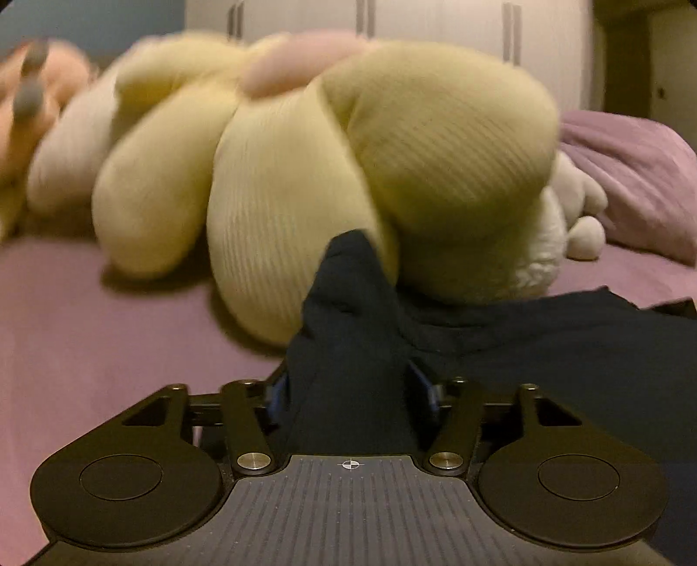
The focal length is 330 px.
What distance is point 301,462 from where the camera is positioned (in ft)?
0.204

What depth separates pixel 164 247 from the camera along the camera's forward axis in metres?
0.252

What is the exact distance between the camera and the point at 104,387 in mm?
169

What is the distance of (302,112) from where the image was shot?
0.664 ft

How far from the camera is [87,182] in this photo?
1.100 feet

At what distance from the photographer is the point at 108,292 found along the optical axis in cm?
26.5

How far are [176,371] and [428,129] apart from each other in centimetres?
22.1

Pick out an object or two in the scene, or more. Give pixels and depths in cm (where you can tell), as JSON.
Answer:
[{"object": "big yellow flower plush", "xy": [326, 174], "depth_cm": 19.4}, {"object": "large dark navy garment", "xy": [544, 348]}]

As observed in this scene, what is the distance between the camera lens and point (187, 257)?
0.317 metres

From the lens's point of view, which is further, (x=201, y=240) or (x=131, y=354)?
(x=201, y=240)

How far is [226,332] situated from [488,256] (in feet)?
0.641

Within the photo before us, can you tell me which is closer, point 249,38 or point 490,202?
point 490,202

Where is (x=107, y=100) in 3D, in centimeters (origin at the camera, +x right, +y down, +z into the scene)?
(-34.9, -27.0, 30.8)

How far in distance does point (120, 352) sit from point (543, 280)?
32.4cm

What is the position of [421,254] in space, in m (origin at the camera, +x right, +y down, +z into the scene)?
(0.048, -0.023, 0.221)

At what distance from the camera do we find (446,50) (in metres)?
0.183

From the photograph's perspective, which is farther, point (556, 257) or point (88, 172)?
point (88, 172)

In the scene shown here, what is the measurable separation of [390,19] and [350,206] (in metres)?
1.782
